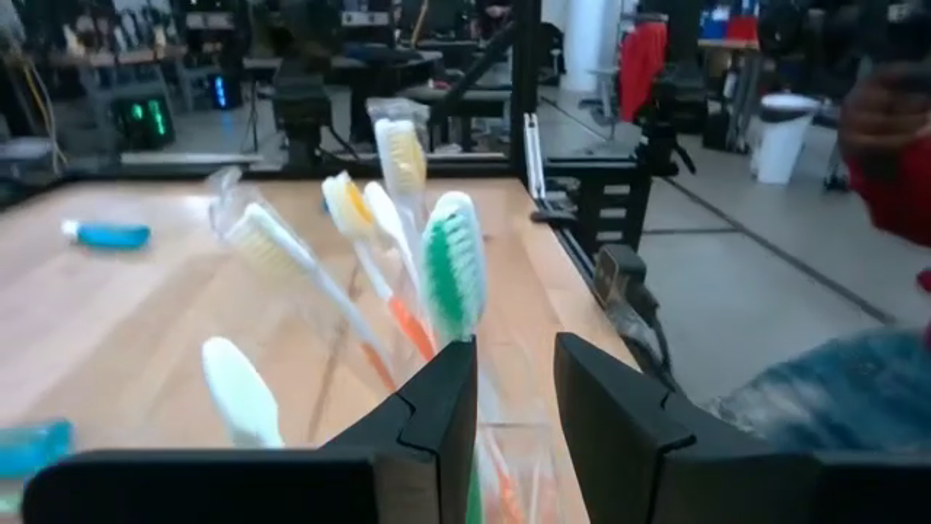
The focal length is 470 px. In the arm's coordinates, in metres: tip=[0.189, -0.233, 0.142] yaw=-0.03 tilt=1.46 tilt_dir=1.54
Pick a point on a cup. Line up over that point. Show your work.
Cup: at (514, 470)
Where the gripper would land: below the picture
Gap right in the picture: about 0.025 m
Gap up in the picture: about 0.097 m
Picture right, in the arm's axes = (cos(yaw), sin(yaw)) = (cos(-0.03), sin(-0.03)) = (1.000, -0.030)
Picture up, in the arm's axes = (-sin(yaw), cos(yaw)) = (0.030, 1.000)
Move = gap right * picture right + gap up * picture up = 0.025 * (1.000, -0.030) + 0.097 * (0.030, 1.000) = (0.028, 0.096) m
Goal = tip + move = (0.189, -0.233) + (0.028, 0.096) = (0.217, -0.137) m
Length of the move = sqrt(0.028^2 + 0.096^2) = 0.100 m
Already lined up (within 0.02 m)? 0.100 >= 0.02, so no
